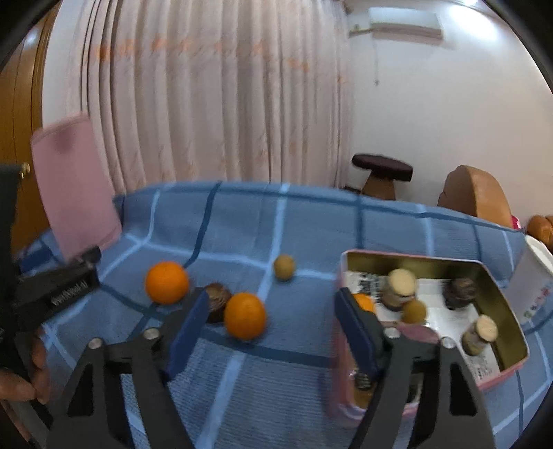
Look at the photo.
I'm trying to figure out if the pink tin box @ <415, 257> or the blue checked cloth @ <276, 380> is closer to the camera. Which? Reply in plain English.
For the pink tin box @ <415, 257> versus the blue checked cloth @ <276, 380>, closer to the camera is the blue checked cloth.
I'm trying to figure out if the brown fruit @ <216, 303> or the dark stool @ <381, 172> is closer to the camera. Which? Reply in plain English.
For the brown fruit @ <216, 303> versus the dark stool @ <381, 172>, closer to the camera is the brown fruit.
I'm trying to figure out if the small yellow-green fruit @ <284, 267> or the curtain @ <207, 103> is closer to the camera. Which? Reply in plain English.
For the small yellow-green fruit @ <284, 267> versus the curtain @ <207, 103>, closer to the camera is the small yellow-green fruit.
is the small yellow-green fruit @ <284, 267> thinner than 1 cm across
no
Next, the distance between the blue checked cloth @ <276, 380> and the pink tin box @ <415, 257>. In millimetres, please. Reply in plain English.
The straight-line distance between the blue checked cloth @ <276, 380> and the pink tin box @ <415, 257> is 178 mm.
